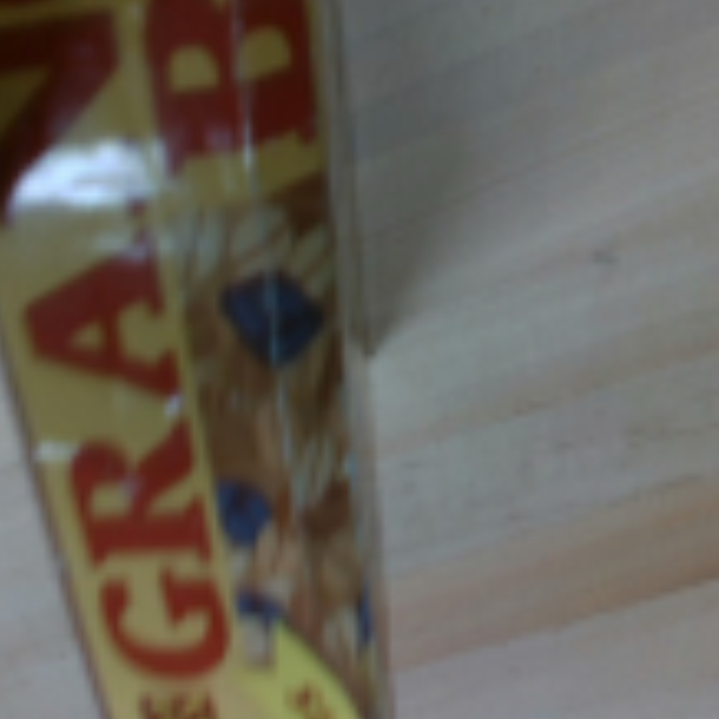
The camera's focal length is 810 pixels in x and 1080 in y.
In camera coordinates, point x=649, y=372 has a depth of 10 inches.
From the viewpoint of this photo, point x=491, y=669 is 12 inches away.
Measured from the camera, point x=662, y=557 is 11 inches away.
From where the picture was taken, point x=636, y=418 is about 10 inches away.
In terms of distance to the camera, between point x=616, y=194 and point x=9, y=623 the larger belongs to point x=9, y=623.
